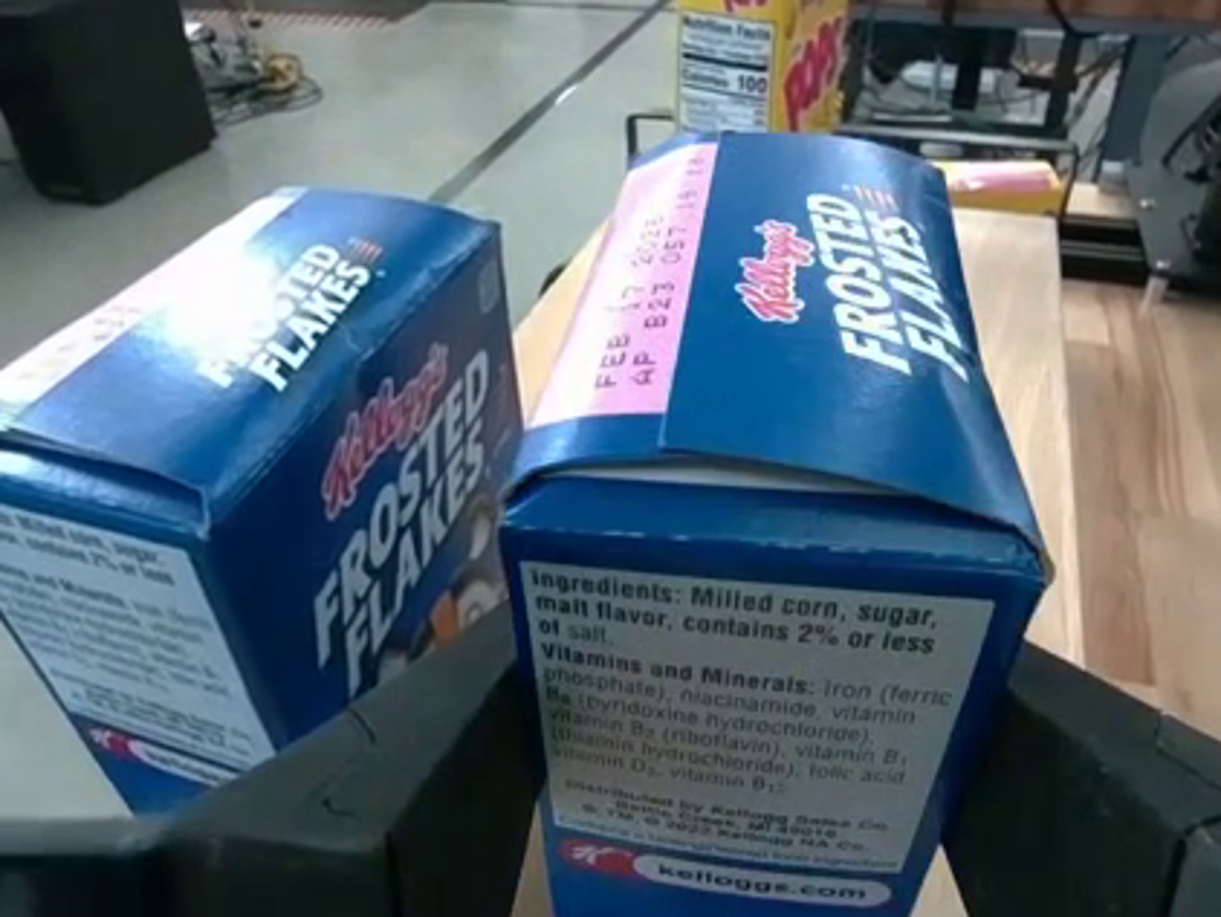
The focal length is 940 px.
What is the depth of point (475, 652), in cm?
8.7
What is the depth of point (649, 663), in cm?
7.9
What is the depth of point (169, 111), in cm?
309.4
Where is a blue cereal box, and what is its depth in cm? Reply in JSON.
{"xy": [776, 551], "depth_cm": 7.0}
